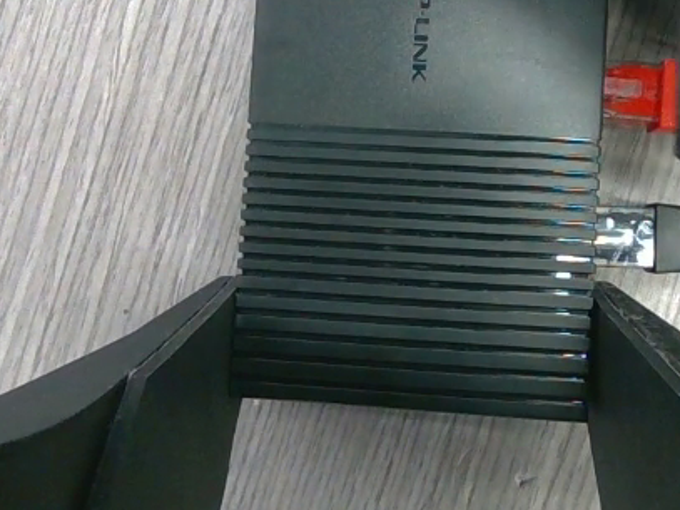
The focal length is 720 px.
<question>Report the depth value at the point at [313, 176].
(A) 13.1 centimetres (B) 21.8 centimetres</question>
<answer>(A)</answer>
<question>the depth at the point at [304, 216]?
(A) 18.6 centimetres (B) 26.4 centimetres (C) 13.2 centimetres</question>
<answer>(C)</answer>
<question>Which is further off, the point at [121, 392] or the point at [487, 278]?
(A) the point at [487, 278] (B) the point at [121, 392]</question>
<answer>(A)</answer>
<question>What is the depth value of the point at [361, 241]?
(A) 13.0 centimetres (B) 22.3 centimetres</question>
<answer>(A)</answer>
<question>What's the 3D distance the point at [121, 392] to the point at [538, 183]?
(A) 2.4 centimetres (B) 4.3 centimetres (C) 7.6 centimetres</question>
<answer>(C)</answer>
